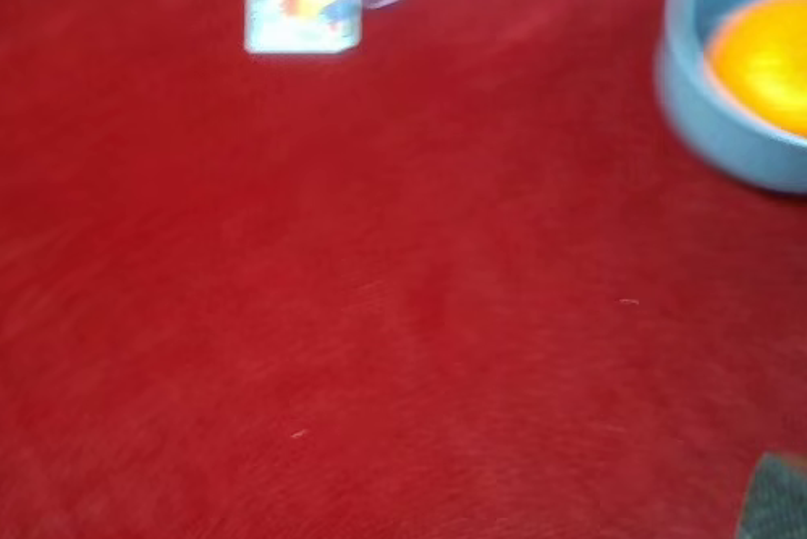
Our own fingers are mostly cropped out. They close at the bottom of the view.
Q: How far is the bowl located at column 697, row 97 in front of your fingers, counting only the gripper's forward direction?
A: 30.7 cm
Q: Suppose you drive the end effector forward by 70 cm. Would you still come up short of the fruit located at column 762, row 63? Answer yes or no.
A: No
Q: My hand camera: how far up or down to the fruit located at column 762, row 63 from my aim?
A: 0.4 cm up
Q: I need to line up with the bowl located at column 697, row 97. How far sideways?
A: 16.5 cm right
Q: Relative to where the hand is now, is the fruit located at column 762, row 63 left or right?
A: Right
